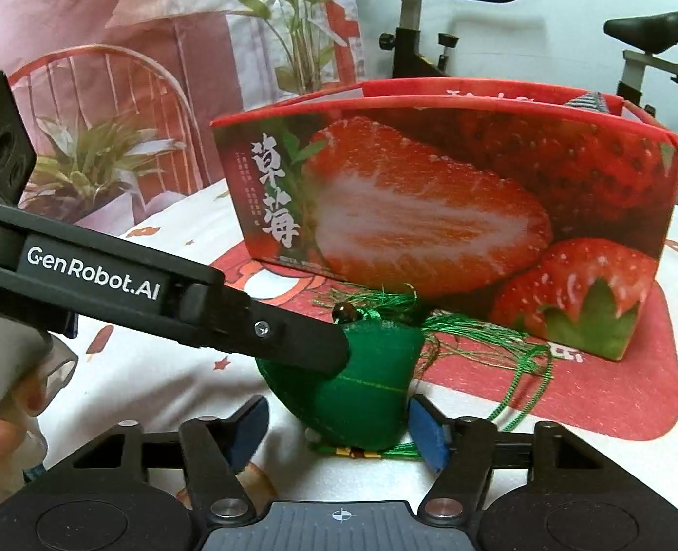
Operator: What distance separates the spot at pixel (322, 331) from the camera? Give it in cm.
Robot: 12.2 centimeters
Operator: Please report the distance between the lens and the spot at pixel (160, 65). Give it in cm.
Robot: 44.9 centimeters
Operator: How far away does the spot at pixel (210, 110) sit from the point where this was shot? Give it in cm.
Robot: 55.1 centimeters
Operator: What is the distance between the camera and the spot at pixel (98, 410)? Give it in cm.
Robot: 19.0 centimeters
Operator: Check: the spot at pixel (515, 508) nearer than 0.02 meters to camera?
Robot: nope
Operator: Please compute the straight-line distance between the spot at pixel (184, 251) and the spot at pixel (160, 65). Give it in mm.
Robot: 335 millimeters
